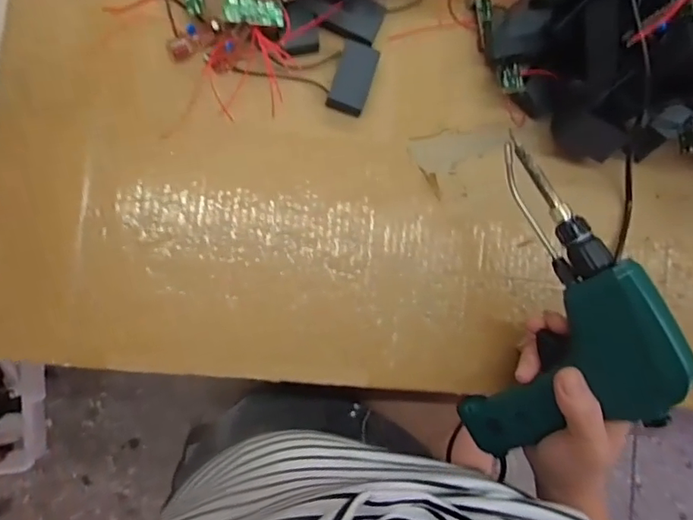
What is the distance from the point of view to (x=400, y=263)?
394mm

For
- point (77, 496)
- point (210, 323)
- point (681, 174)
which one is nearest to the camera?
point (210, 323)

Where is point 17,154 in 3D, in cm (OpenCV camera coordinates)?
(-22.5, -7.2, 35.6)

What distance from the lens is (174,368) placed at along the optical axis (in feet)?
1.219

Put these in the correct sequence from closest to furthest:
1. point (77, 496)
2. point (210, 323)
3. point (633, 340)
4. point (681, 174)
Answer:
point (633, 340)
point (210, 323)
point (681, 174)
point (77, 496)

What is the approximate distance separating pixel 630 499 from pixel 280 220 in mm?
1330

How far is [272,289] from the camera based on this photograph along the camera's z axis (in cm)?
38.5

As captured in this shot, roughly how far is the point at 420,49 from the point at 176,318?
0.907ft

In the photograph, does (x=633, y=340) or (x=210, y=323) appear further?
(x=210, y=323)

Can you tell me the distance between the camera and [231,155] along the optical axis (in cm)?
38.3

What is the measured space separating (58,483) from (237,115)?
3.420 ft

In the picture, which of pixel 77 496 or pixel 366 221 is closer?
pixel 366 221

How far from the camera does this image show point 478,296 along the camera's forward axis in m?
0.403

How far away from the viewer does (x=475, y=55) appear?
411 mm

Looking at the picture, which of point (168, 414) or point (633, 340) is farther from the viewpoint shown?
point (168, 414)

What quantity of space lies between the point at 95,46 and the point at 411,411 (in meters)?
0.429

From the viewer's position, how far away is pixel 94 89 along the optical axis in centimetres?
36.7

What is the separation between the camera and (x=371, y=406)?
21.67 inches

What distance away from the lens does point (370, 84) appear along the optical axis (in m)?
0.394

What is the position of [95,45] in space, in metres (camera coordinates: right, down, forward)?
(-0.178, -0.152, 0.369)

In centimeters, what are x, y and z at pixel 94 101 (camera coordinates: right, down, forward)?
(-17.7, -11.2, 36.6)

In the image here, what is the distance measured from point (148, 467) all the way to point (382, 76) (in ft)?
3.403

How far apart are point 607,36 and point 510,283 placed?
184mm
